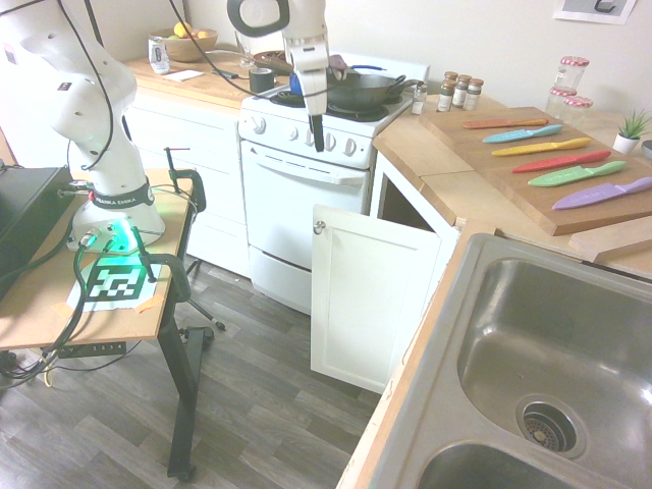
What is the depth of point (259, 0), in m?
0.676
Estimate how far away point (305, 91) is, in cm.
73.3
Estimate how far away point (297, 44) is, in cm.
73.6
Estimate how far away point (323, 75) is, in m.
0.726
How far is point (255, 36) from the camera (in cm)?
72.0
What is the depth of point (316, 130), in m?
0.824
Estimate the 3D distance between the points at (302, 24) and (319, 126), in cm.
18.6
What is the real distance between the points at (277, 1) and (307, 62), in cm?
10.7
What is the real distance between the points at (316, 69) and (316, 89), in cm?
3.5
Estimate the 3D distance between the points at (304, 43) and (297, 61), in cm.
4.8
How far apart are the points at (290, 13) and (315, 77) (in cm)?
11.4
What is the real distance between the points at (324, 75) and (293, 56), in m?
0.065
